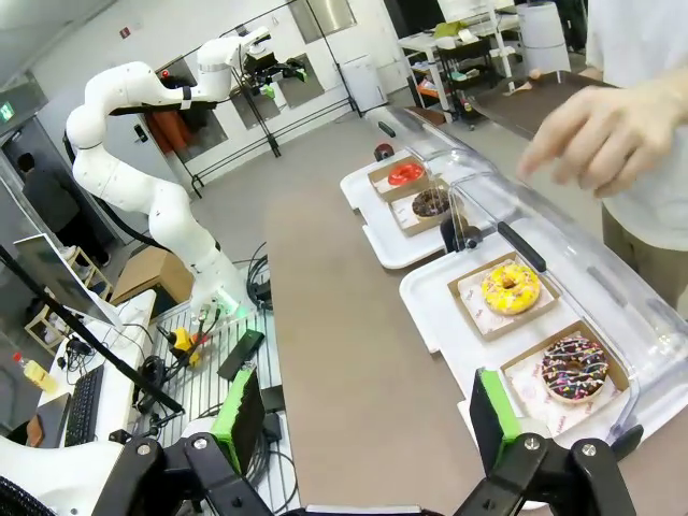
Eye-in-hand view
Which of these is closer to the viewer: the spot at x=528, y=299 or the spot at x=562, y=380?
Answer: The spot at x=562, y=380 is the nearer one.
How far into the scene is the sprinkled donut located at x=575, y=369, counting from the camera?
Answer: 16.9 inches.
How far apart are the spot at x=517, y=191 and the sprinkled donut located at x=575, y=369 in real space, point to point?
Answer: Straight line: 9.9 inches.
distance from camera to the spot at x=390, y=44?
Answer: Depth: 155.3 inches.
Using depth, how far is the spot at x=145, y=330 from the spot at x=30, y=129?
Answer: 164.0 inches
